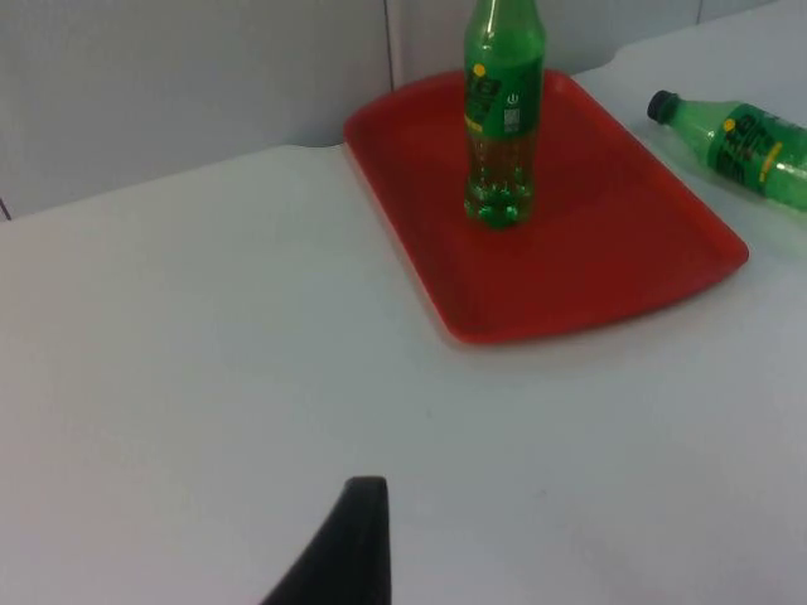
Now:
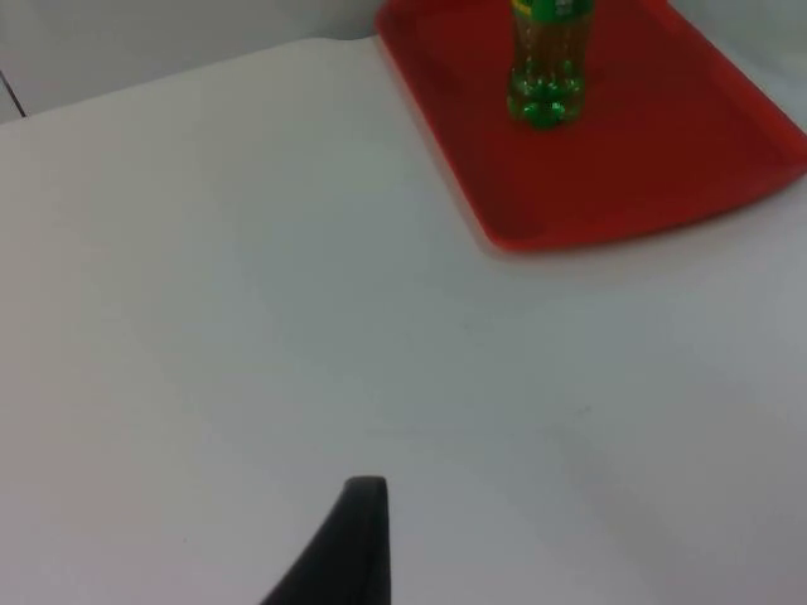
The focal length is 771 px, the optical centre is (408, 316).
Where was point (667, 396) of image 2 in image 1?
[618, 479]
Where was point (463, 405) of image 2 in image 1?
[428, 492]
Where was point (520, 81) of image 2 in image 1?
[475, 187]
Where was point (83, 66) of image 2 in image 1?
[68, 174]
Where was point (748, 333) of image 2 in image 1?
[690, 418]
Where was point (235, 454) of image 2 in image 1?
[209, 545]
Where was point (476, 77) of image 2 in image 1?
[436, 182]
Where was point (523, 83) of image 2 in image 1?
[479, 189]
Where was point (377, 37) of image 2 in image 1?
[345, 145]
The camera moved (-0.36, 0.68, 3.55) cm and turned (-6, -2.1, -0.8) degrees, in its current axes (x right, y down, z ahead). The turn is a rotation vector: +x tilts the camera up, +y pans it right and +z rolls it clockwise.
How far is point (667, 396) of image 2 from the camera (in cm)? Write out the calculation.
Match in image 1: (618, 479)
Lens distortion: small
Without the rotation = (618, 479) rotated by (6, 2.1, 0.8) degrees = (643, 401)
Disparity in x = 643 − 667 = -24 px
Pixels from centre = 643 − 408 = 235 px
Depth = (focal length × move right − pixels from centre × move ahead) ÷ disparity = (771 × (-0.36) − 235 × 3.55) ÷ (-24) = (-277.56 − 834.25) ÷ (-24) = -1111.81 ÷ (-24) = 46.3 cm
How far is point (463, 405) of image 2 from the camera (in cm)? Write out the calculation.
Match in image 1: (428, 492)
Lens distortion: small
Without the rotation = (428, 492) rotated by (6, 2.1, 0.8) degrees = (454, 409)
Disparity in x = 454 − 463 = -9 px, too small to triangulate
Estimated depth ≈ 46.7 cm
